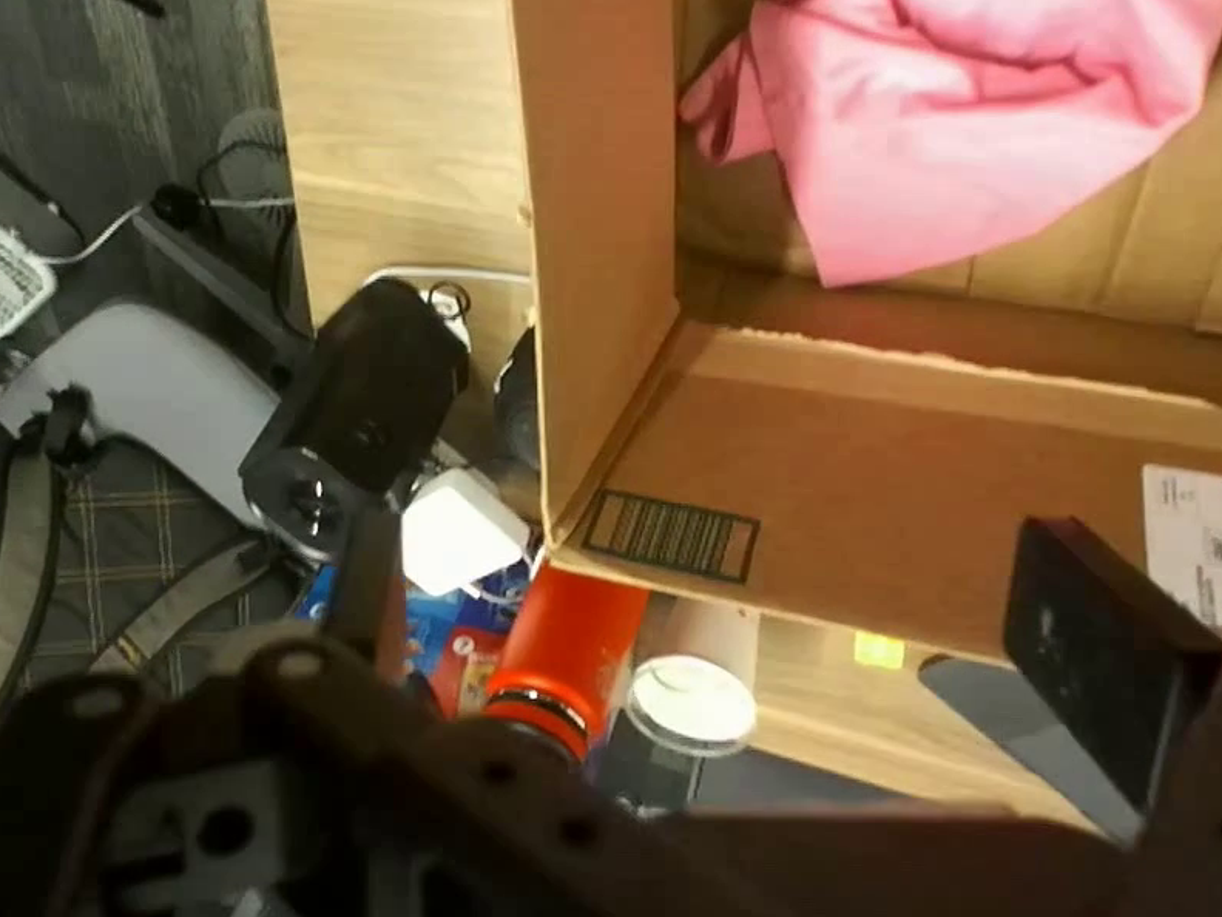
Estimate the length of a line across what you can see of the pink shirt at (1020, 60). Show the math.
Actual span ≈ 22.8 cm
Edge pixels: (713, 60), (1211, 60)
Span in the image = 1211 - 713 = 498 px
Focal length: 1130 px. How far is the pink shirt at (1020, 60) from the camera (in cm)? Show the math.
Distance = focal length · actual span / span in the image = 1130 · 22.8 / 498 = 51.7 cm
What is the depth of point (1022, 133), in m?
0.526
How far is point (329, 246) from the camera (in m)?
0.817
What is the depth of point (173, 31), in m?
1.696
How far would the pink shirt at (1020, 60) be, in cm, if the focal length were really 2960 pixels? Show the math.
Distance = focal length · actual span / span in the image = 2960 · 22.8 / 498 = 135.5 cm
